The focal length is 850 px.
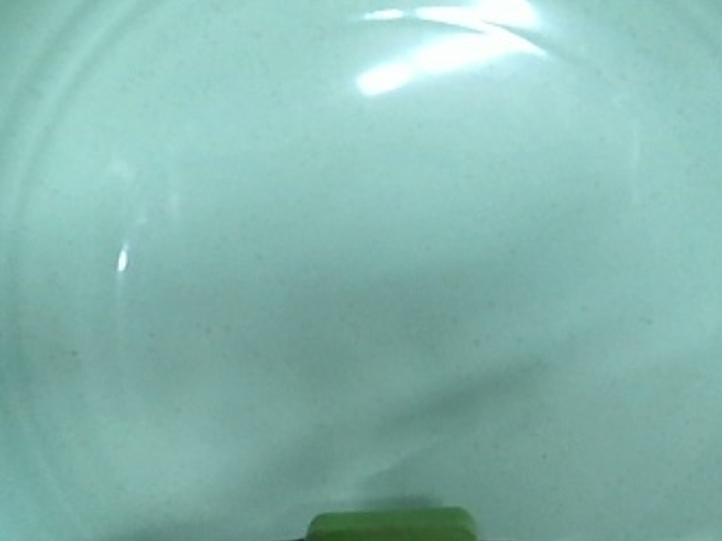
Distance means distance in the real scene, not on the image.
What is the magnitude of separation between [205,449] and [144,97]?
69 millimetres

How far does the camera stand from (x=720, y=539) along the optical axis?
0.165 meters

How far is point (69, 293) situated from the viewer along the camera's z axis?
170 millimetres

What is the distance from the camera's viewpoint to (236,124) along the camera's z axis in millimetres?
162

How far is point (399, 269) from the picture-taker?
16.4 centimetres

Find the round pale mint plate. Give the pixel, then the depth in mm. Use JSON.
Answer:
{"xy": [3, 188], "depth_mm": 164}

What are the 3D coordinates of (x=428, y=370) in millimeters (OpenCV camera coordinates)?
(13, 20, 167)

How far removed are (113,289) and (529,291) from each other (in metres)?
0.080

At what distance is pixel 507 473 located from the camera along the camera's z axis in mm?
169

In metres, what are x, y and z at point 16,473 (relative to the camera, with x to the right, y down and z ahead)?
(-0.066, 0.040, 0.171)

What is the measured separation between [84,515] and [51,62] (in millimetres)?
88

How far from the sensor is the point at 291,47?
0.519 feet

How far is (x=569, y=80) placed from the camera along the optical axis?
6.09 inches

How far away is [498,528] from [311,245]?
6.9cm

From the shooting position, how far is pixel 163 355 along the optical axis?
0.562 ft
